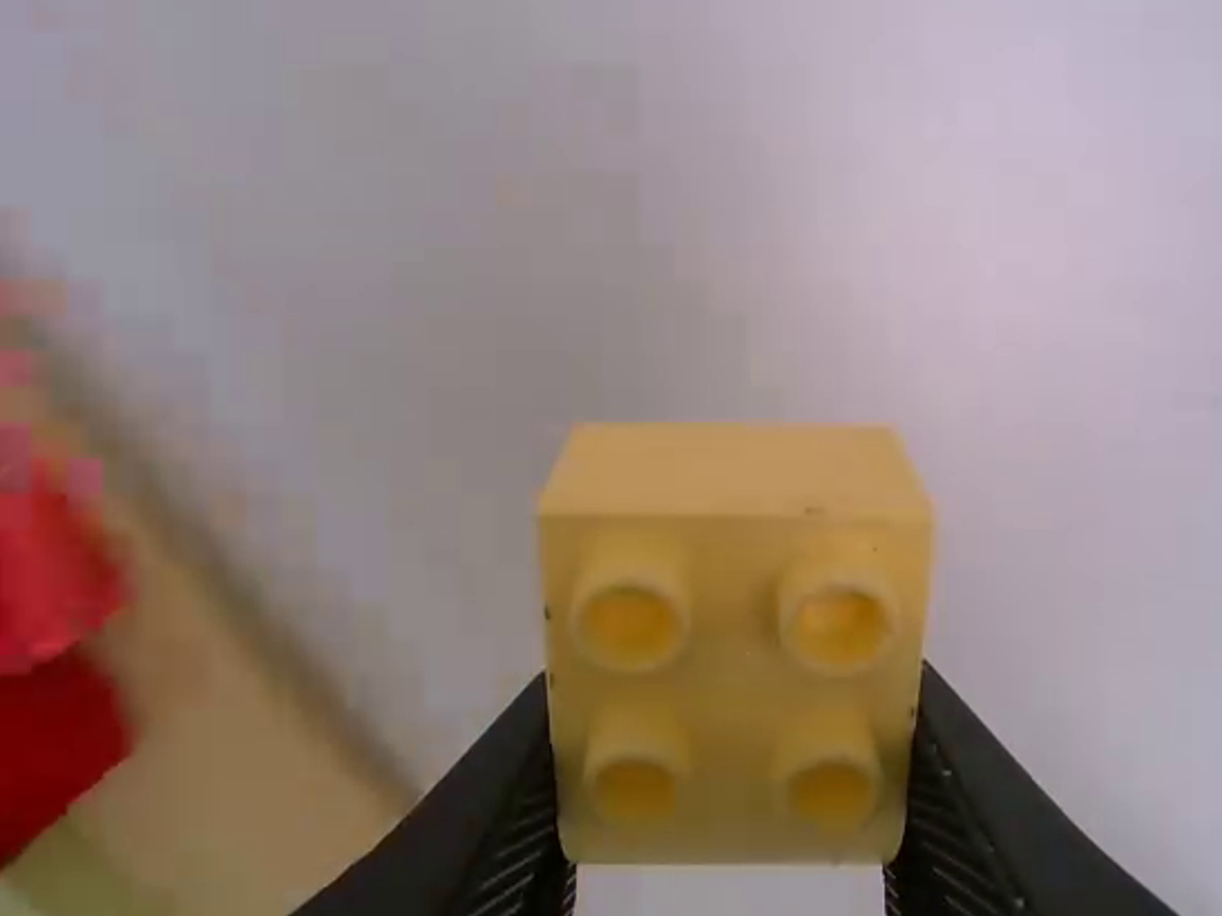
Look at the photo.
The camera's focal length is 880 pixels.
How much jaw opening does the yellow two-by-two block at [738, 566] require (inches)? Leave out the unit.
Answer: 1.2
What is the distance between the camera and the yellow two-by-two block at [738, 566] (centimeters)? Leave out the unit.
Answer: 7.1
